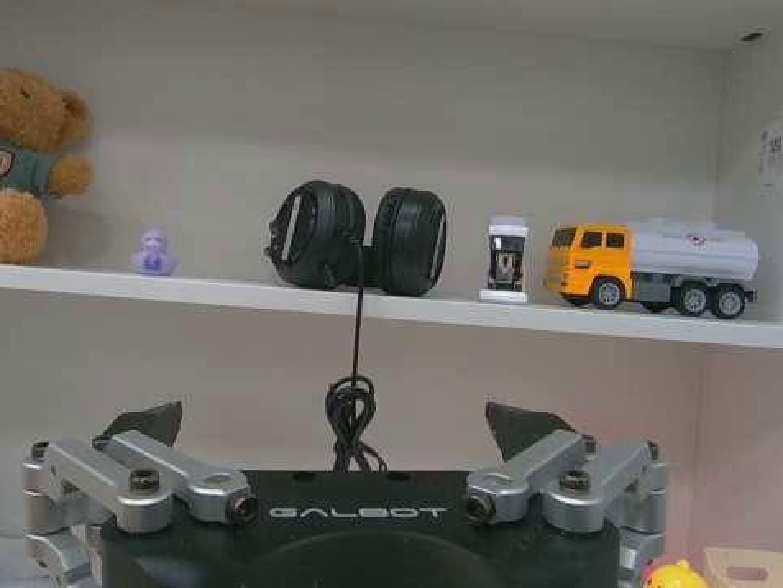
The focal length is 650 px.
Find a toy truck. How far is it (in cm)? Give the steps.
Position in the image: (652, 268)
Edge pixels: (549, 259), (755, 274)
Size in the image = sqrt((755 - 549)^2 + (274 - 259)^2) = 207 px
Physical size ≈ 20.2 cm
Depth = focal length * physical size / size in the image = 650 * 20.2 / 207 = 63.4 cm
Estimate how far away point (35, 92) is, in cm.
68.2
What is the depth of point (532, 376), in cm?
77.5
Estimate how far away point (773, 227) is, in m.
0.682
